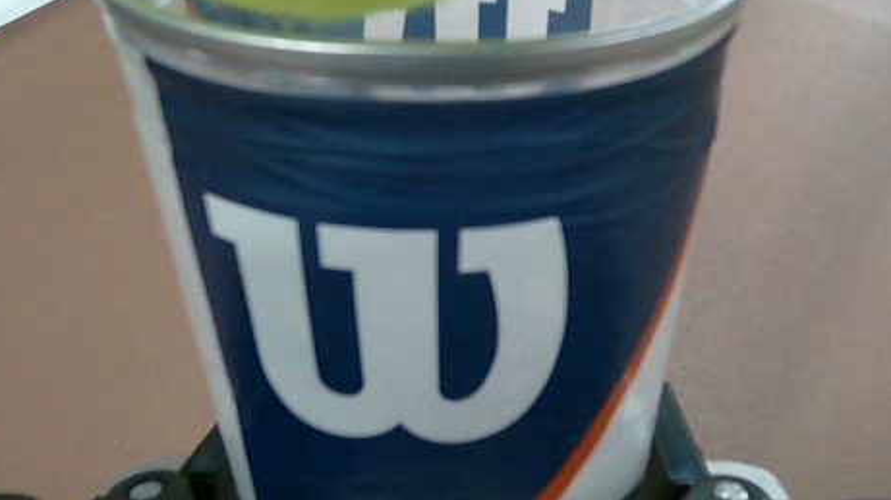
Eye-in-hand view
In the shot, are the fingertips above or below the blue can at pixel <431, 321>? Below.
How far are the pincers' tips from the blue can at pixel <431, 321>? 0.091m.
